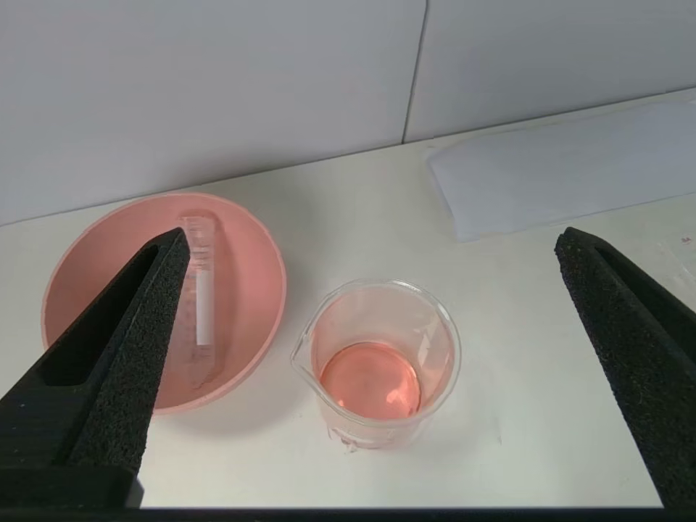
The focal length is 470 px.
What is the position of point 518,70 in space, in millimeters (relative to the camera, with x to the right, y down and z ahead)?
(147, -165, 406)

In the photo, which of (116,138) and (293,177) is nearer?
(116,138)

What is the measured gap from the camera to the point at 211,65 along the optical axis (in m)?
0.32

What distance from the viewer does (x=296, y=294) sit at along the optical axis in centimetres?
37.1

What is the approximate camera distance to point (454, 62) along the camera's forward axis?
14.98 inches

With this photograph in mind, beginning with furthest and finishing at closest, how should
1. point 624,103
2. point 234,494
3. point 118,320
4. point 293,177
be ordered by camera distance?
point 624,103 → point 293,177 → point 234,494 → point 118,320

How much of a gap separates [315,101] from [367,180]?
0.09m

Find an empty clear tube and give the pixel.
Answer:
[204,305]

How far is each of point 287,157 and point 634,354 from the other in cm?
36.7

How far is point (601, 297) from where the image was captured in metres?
0.10

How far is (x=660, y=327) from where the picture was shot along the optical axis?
8.6 cm

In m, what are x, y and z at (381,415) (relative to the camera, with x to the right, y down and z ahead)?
(0.023, 0.108, 0.327)

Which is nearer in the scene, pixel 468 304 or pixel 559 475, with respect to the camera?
pixel 559 475

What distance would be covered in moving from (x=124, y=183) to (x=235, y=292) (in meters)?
0.14

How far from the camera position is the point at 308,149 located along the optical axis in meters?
0.42

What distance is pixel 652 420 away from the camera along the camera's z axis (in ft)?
0.28

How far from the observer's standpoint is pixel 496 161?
0.43 m

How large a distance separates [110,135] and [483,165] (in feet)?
1.02
